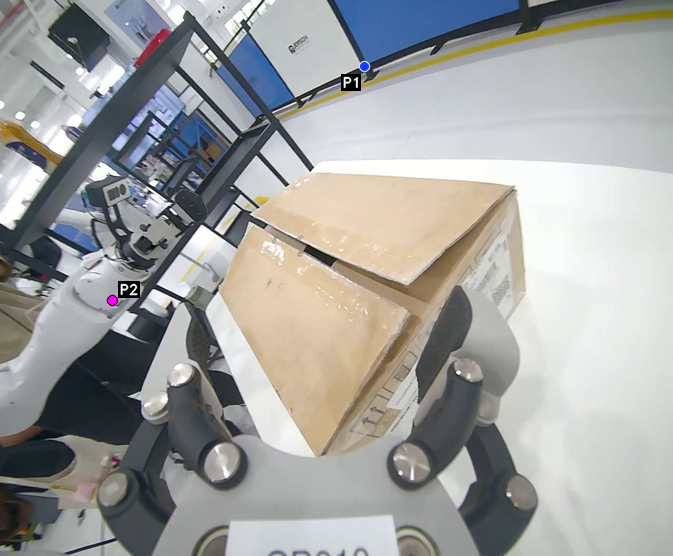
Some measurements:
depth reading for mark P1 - 255 cm
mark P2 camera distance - 44 cm
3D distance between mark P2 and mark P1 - 312 cm
